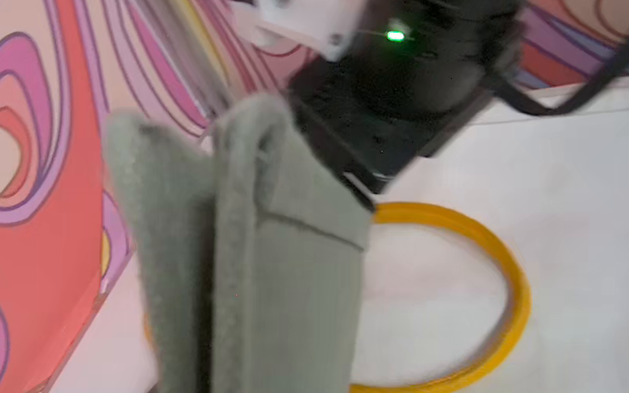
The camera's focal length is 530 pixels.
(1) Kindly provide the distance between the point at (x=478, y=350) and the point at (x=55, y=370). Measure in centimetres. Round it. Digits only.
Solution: 46
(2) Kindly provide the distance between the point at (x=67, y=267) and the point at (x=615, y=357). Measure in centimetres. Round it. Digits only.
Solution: 53
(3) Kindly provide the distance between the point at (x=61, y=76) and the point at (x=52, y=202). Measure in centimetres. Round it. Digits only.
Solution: 13
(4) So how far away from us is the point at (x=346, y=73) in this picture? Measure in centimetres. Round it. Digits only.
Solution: 26
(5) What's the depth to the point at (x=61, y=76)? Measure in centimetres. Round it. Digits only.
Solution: 57
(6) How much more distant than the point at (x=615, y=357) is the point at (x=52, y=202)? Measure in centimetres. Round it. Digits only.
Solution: 23
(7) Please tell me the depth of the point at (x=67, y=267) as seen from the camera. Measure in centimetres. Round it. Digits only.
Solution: 58
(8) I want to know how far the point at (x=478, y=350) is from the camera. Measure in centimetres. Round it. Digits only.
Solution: 37
